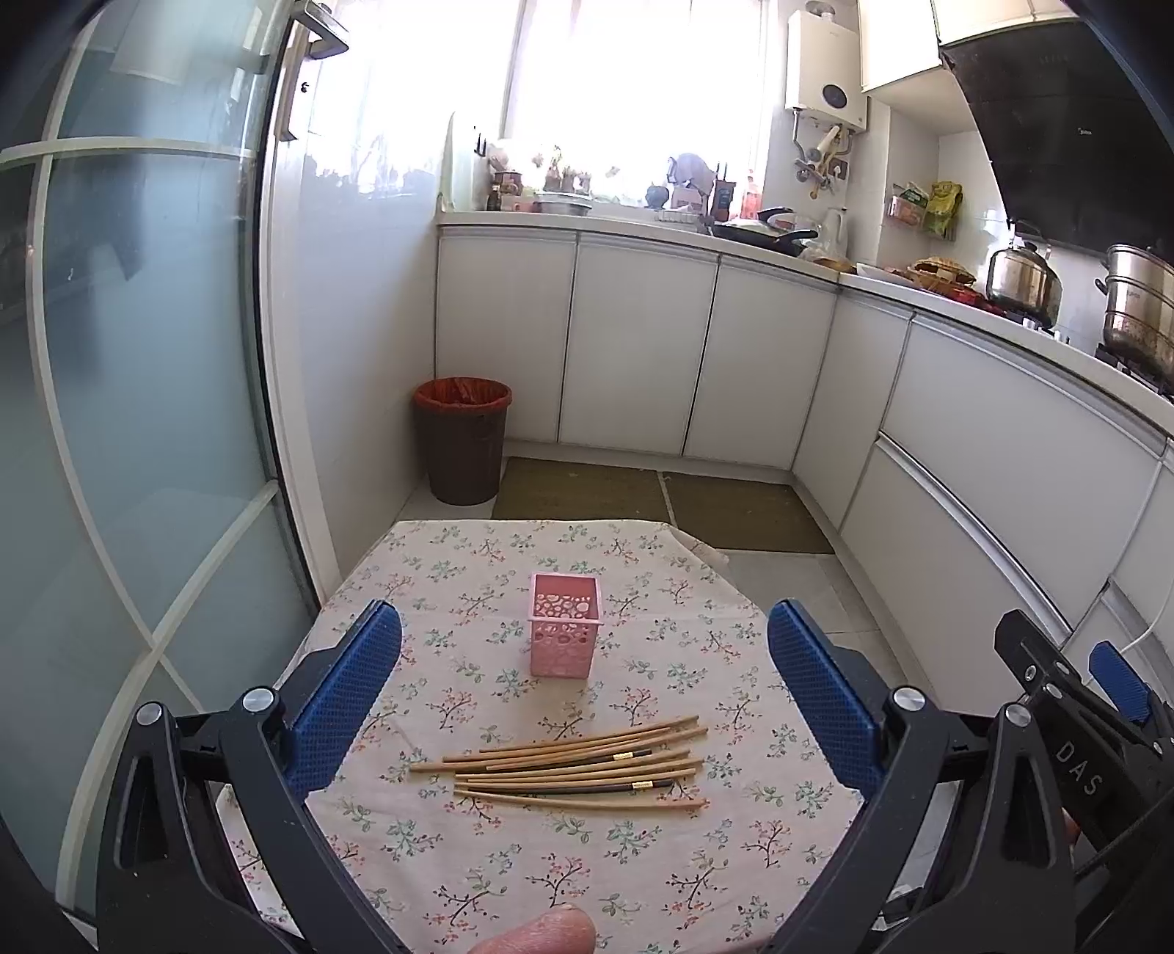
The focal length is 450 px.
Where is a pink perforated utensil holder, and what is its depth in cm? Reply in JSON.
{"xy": [564, 601], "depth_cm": 51.6}
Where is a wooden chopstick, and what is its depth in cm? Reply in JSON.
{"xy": [617, 806], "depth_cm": 35.0}
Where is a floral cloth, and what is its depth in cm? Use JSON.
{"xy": [756, 839], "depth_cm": 31.7}
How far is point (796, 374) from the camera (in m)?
1.31
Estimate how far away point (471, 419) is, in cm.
109.9
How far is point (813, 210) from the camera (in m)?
1.48
